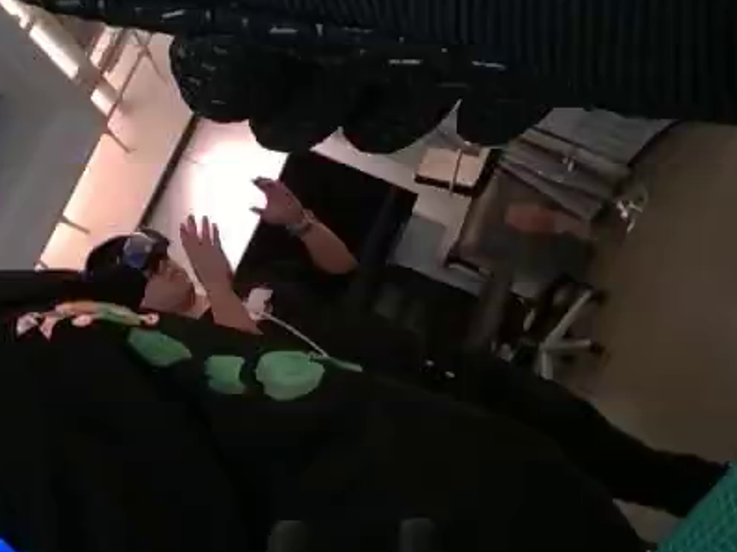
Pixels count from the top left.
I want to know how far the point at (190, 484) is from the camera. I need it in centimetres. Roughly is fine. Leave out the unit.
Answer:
45
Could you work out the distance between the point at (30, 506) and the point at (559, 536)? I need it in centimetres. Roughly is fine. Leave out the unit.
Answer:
33
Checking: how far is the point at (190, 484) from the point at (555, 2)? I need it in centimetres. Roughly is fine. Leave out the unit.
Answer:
43
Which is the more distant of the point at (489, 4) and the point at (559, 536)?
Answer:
point at (559, 536)
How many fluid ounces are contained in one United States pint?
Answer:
16 US fluid ounces
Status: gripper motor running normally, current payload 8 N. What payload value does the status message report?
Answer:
The status message reports a payload of 8 N.
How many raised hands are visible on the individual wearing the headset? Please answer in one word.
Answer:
Two
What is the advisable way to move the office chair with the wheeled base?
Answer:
Roll it slowly by its backrest.
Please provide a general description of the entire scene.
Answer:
The photo shows a tilted view of an indoor workspace, in which a person in dark clothing wears a headset and holds both hands raised. Behind the person are a bright surface, a desk area and a chair with a wheeled base. Dark material, part of it bearing green and pink decoration, occupies much of the foreground.
